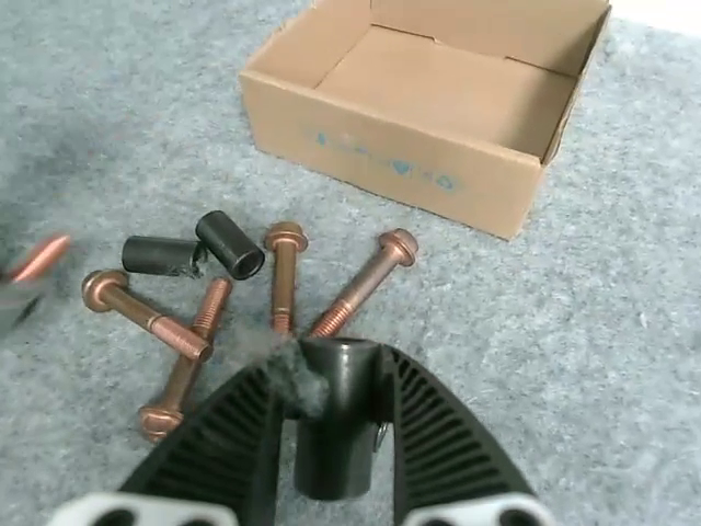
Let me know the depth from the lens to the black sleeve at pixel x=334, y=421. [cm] 11.7
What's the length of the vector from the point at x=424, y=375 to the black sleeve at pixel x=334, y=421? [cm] 2.4
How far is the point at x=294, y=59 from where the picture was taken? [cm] 28.1
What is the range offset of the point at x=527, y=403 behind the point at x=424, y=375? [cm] 8.5
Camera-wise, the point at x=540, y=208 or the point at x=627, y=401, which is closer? point at x=627, y=401
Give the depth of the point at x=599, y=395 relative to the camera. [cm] 20.0
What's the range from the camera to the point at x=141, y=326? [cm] 21.1
